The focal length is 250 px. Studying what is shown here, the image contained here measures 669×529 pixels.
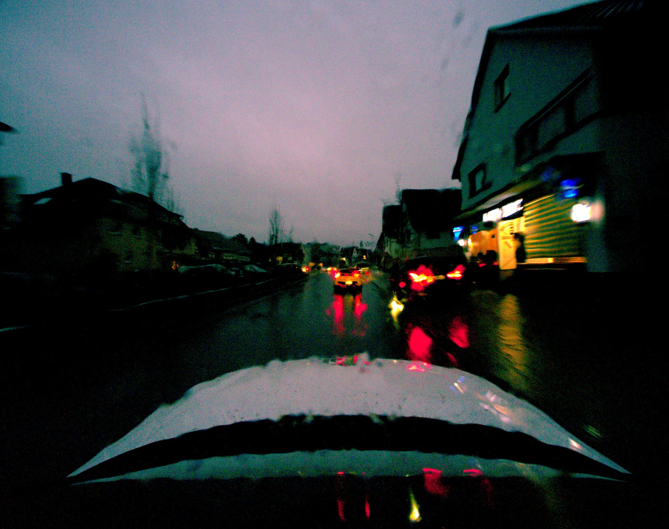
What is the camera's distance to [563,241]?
289 inches

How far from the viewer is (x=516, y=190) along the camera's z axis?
8.51 meters

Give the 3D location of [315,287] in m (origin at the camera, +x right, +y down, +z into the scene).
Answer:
(-1.71, 1.70, 17.79)

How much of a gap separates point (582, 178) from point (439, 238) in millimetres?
20136

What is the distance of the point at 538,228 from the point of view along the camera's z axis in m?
8.19

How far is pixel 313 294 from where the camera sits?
43.3ft

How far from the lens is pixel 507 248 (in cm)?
1048

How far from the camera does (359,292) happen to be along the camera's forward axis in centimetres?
1546

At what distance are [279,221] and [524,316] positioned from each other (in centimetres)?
1899

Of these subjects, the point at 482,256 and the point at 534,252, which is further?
the point at 482,256

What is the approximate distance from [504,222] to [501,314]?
5.57m

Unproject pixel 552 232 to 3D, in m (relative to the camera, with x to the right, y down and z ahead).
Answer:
(6.62, -0.92, 7.77)

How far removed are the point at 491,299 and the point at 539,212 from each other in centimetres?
322

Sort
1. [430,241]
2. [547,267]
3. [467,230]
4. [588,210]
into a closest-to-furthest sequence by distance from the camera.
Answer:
[588,210]
[547,267]
[467,230]
[430,241]

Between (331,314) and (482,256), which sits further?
(482,256)

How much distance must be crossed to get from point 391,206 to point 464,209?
12.5 ft

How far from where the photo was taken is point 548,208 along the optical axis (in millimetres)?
7865

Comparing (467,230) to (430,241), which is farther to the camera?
(430,241)

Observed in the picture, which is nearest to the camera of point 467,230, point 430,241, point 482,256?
point 482,256

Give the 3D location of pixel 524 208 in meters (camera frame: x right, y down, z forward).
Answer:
(6.66, -1.92, 9.01)

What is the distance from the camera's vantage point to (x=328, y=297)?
1226cm

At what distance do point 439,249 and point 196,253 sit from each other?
37.8 metres

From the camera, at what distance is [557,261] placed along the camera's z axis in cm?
743
